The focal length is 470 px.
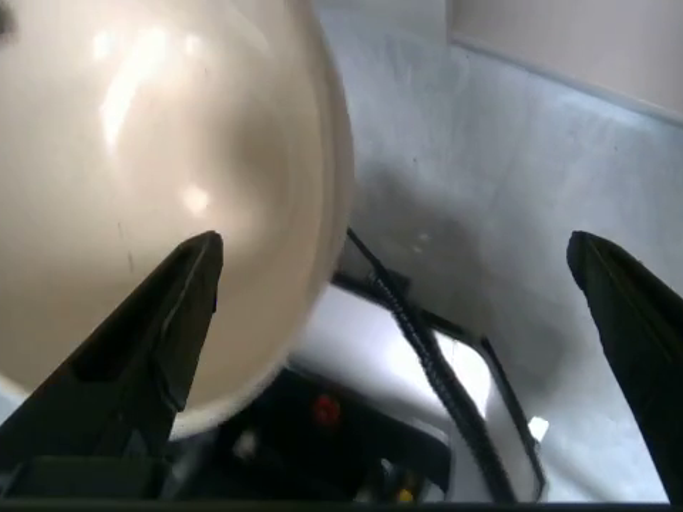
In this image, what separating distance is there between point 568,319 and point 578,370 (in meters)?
0.07

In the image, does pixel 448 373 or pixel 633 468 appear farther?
pixel 633 468

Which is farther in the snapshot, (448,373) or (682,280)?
(682,280)

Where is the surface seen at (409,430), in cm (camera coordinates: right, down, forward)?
(6.7, 17.1, 45.6)

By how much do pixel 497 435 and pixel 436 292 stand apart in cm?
25.7

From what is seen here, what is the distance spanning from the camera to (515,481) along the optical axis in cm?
44.0

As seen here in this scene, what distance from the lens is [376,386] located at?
1.499 ft

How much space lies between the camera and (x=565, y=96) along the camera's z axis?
58.6 cm

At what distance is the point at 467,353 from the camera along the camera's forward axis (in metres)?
0.43

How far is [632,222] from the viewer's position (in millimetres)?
583

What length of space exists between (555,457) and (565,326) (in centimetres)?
19.5

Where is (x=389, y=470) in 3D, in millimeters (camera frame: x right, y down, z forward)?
(48, 216, 468)

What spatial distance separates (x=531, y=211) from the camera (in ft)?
2.02

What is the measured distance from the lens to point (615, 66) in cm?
46.9

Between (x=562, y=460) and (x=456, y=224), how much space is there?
371 mm

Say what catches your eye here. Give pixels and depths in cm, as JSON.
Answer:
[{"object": "floor", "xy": [508, 169], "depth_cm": 61.6}]

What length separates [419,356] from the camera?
1.424ft
